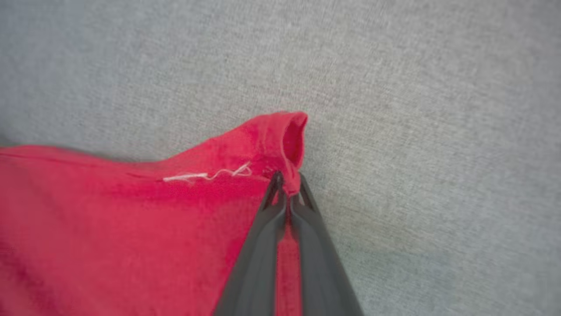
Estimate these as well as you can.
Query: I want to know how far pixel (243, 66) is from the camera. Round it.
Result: 0.13 metres.
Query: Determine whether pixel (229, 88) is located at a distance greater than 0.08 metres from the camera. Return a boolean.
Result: True
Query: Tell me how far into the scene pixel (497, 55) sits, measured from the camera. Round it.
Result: 0.11 metres.
